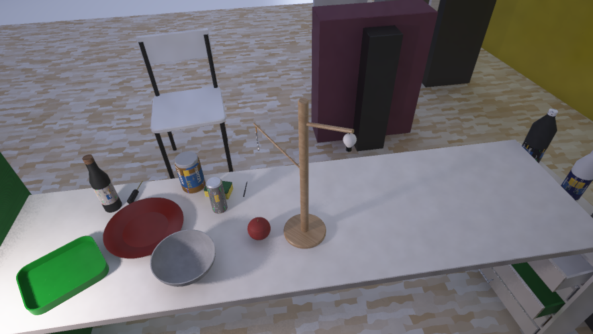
> I want to know how far the bowl at (183, 258) is from the camera. I need it in feet. Return JSON.
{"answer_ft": 3.7}
> Can you tell how far the plate at (141, 227) is from the camera, in feet? Return JSON.
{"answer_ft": 4.0}
> Please give distance of the jar at (190, 171) from the tray at (61, 275). I need it in feet. Return JSON.
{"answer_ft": 1.6}
> Looking at this photo, what's the depth of the tray at (61, 275), in feet? Return JSON.
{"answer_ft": 3.6}
